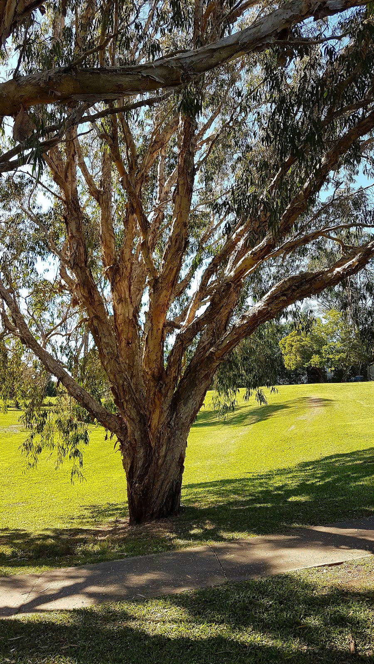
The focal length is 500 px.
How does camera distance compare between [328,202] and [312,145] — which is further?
[328,202]

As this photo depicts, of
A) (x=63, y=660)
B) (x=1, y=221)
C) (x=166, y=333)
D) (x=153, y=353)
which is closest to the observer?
(x=63, y=660)

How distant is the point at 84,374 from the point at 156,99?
263 inches

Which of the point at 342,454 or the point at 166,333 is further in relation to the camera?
the point at 342,454

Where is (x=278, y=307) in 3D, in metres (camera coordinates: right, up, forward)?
(1.13, 0.30, 6.18)

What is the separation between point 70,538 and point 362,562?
420cm

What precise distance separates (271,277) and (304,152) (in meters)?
4.88

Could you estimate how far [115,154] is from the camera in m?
6.59

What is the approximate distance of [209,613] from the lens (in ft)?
10.8

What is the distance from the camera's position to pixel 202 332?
277 inches

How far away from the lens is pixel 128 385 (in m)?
6.83

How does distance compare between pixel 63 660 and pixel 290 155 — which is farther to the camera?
pixel 290 155

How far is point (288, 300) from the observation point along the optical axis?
239 inches

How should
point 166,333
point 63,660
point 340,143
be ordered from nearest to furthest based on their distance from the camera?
point 63,660 < point 340,143 < point 166,333

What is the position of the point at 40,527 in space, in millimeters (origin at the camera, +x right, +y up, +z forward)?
(-2414, -3231, 8289)

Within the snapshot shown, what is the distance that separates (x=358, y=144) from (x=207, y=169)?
4.01 meters

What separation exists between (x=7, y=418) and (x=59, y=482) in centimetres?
1840

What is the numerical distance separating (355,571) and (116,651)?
1.84 metres

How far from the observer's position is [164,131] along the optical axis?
8016mm

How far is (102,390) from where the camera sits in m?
10.4

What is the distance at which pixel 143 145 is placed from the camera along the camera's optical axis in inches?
371

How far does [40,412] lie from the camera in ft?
32.9

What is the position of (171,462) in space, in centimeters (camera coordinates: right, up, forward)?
(-21, -177, 675)
